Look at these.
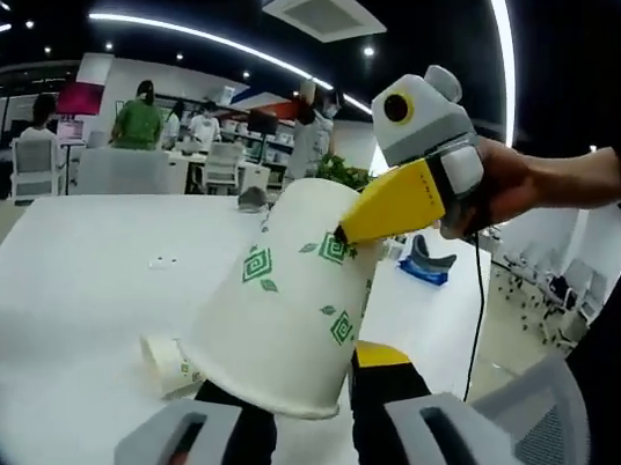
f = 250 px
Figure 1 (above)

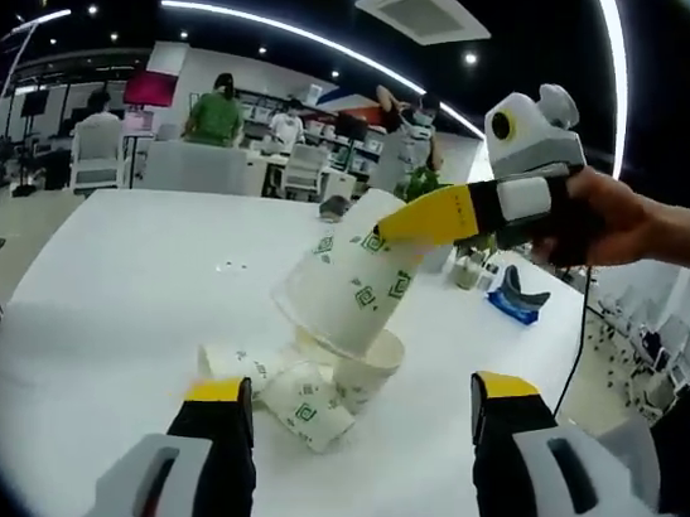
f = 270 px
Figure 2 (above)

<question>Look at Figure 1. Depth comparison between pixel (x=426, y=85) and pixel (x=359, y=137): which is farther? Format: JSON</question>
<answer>{"value": "pixel (x=359, y=137)"}</answer>
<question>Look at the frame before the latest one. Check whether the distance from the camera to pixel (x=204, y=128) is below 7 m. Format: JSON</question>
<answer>{"value": true}</answer>
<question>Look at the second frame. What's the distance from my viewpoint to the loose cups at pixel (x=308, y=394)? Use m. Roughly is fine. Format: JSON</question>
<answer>{"value_m": 0.2}</answer>
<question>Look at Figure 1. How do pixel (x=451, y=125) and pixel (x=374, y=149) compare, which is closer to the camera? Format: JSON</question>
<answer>{"value": "pixel (x=451, y=125)"}</answer>
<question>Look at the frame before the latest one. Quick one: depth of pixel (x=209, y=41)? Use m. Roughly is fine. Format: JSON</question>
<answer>{"value_m": 3.1}</answer>
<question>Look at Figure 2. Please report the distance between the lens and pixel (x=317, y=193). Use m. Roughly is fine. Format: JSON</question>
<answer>{"value_m": 3.1}</answer>
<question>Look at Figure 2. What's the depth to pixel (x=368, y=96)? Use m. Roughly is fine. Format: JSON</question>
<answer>{"value_m": 5.4}</answer>
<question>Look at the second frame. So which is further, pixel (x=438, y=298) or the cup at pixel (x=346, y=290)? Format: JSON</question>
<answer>{"value": "pixel (x=438, y=298)"}</answer>
